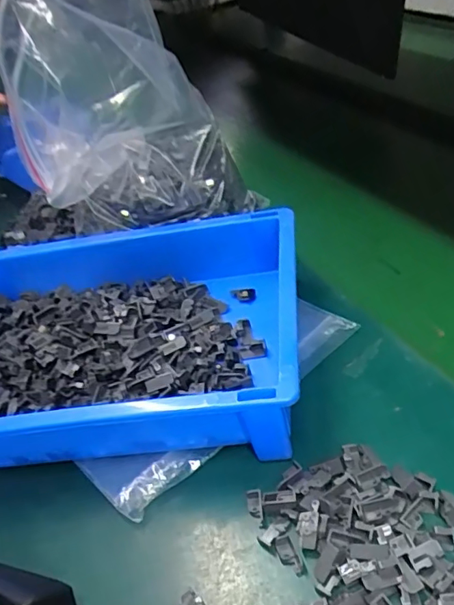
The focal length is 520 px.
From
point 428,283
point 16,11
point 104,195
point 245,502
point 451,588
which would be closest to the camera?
point 451,588

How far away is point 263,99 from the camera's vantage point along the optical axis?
0.996 meters

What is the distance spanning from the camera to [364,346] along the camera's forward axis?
15.69 inches

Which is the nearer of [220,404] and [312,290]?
[220,404]

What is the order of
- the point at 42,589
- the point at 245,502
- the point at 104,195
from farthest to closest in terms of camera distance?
the point at 104,195 → the point at 245,502 → the point at 42,589

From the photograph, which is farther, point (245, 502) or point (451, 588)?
point (245, 502)

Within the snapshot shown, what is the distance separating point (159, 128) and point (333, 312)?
20.2 centimetres

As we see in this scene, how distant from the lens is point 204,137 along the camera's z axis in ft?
1.472

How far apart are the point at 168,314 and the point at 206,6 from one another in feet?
4.618

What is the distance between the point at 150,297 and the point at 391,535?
0.925 ft

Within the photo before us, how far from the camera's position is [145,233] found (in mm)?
469

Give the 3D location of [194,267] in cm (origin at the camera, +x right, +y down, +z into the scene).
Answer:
(-2.8, -2.9, 48.4)

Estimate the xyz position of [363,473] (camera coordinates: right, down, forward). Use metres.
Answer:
(0.087, 0.109, 0.312)

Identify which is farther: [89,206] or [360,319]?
[89,206]

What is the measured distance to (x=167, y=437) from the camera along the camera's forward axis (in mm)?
344

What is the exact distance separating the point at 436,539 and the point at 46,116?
0.463m

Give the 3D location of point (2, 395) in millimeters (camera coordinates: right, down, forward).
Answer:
(-176, 75, 415)

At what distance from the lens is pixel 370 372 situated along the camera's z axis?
38.1 cm

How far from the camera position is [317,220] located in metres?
0.541

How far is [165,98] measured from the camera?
1.625 feet

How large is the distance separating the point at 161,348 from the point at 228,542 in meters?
0.162

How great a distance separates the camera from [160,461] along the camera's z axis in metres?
0.352

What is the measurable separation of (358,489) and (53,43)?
39.5cm
